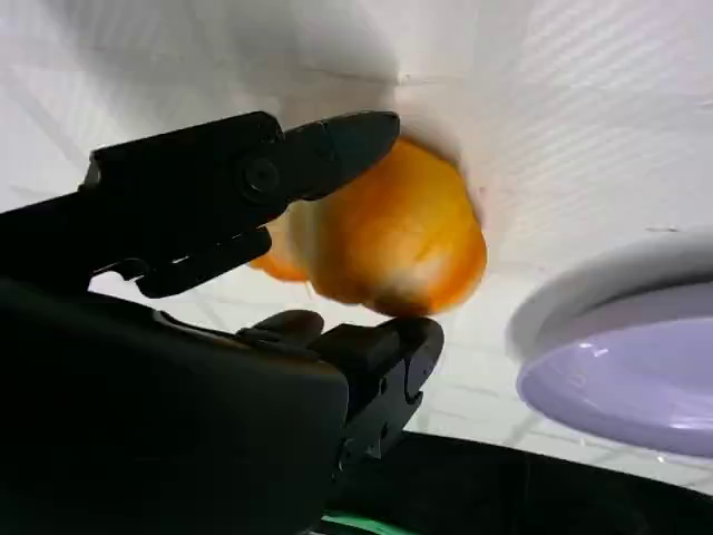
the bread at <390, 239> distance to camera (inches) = 5.0
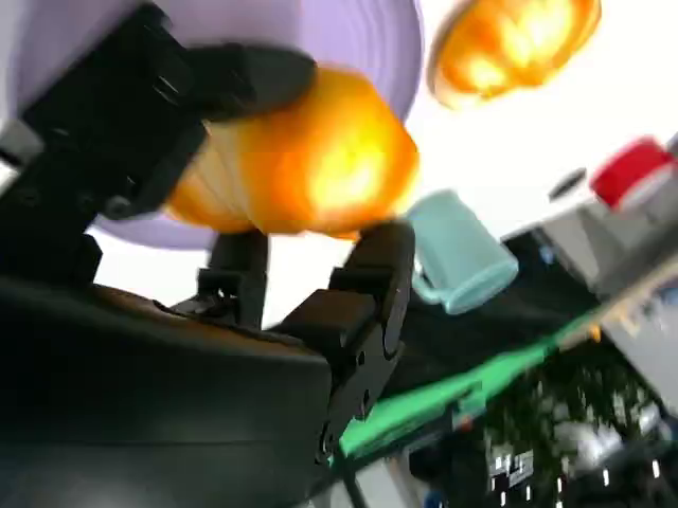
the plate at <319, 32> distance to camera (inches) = 8.0
